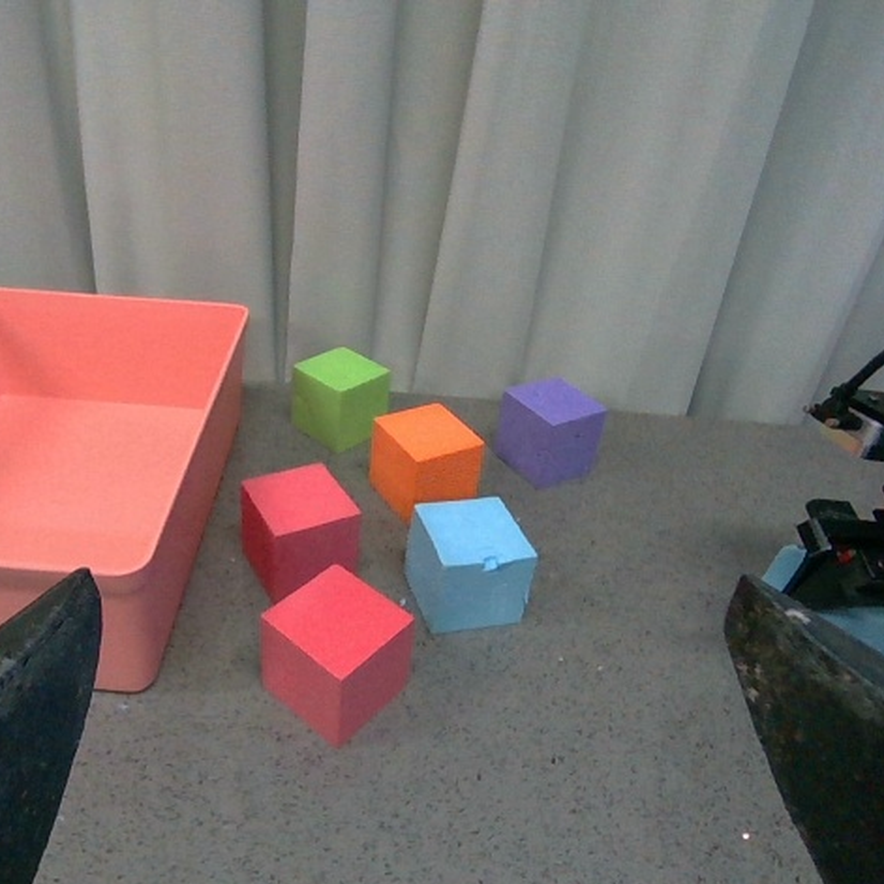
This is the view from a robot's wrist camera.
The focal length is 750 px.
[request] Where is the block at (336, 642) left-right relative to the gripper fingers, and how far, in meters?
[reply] Something like 0.009 meters to the left.
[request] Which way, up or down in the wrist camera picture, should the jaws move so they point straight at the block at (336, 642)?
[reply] Looks like down.
